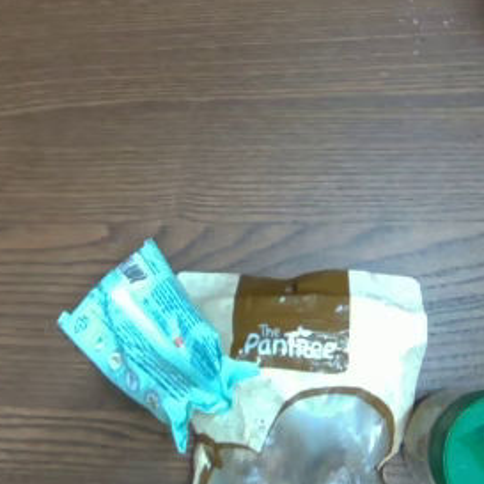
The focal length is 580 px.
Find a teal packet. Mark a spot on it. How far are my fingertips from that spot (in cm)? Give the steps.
Where the fingertips would meet: at (210, 474), depth ~ 9.5 cm
Teal packet: at (137, 328), depth ~ 33.5 cm
Forward = object depth - fingertip depth = 33.5 - 9.5 = 24.0 cm
Right of the fingertips ~ -4.5 cm
Down from the fingertips ~ 0.0 cm
Total distance = sqrt(forward**2 + right**2 + down**2) = sqrt(24.0**2 + (-4.5)**2 + 0.0**2) = 24.4 cm
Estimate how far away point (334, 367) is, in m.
0.33
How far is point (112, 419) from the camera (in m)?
0.36
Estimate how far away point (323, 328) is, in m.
0.34
